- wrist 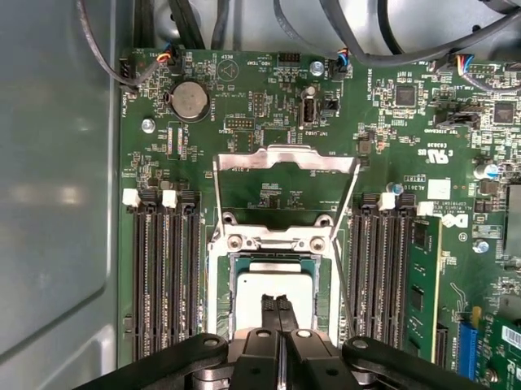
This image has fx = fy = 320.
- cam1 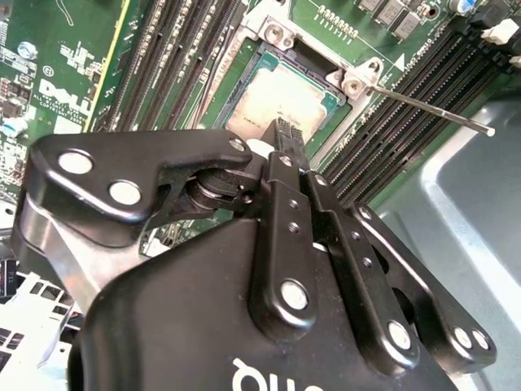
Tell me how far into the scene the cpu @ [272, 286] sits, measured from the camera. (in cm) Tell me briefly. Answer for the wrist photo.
Along the camera's viewing axis, the cpu @ [272, 286] is 17.9 cm out.
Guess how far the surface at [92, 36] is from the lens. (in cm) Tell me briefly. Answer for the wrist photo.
Along the camera's viewing axis, the surface at [92, 36] is 14.6 cm out.
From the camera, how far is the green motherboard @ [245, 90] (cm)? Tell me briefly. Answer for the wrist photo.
From the lens, the green motherboard @ [245, 90] is about 18.4 cm away.
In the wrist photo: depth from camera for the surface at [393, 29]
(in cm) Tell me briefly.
The surface at [393, 29] sits 19.7 cm from the camera.
